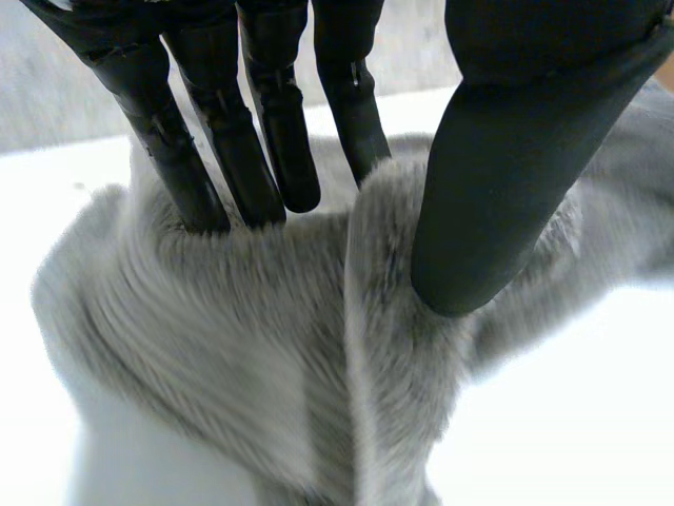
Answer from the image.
1. Along the viewing direction, how far away is the spot at (404, 101)? Tell me briefly.
About 738 mm.
2. Give me the range from the camera to the spot at (77, 125). Tell me briefly.
About 544 mm.
3. Please tell me the depth of the spot at (31, 152) as seen from the camera. Tell me briefly.
523 mm, roughly.
4. Which is the closer of the two, the spot at (450, 54) or the spot at (63, 156)? Answer in a sentence.
The nearer one is the spot at (63, 156).
5. What distance separates the spot at (387, 78) from the camera? Tell me briefly.
Roughly 750 mm.
6. I need to know if the spot at (28, 98) is closer than 1200 mm to the camera.
yes
